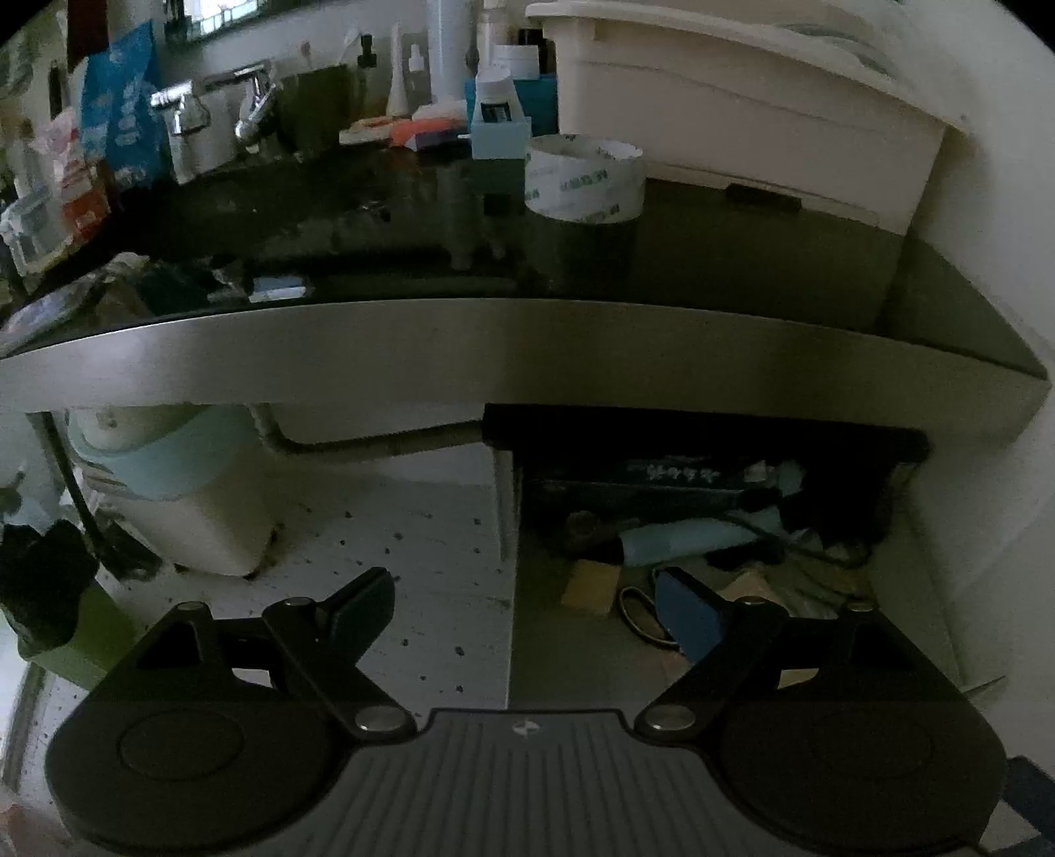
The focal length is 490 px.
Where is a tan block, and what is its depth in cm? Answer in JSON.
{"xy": [591, 587], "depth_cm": 44.4}
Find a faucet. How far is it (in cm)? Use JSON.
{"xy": [260, 99], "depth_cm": 44.8}
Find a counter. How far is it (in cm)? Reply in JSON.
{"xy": [462, 343], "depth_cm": 24.3}
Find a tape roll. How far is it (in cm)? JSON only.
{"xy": [584, 178], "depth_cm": 26.2}
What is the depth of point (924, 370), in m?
0.23
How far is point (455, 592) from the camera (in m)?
0.92
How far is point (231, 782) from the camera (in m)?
0.04
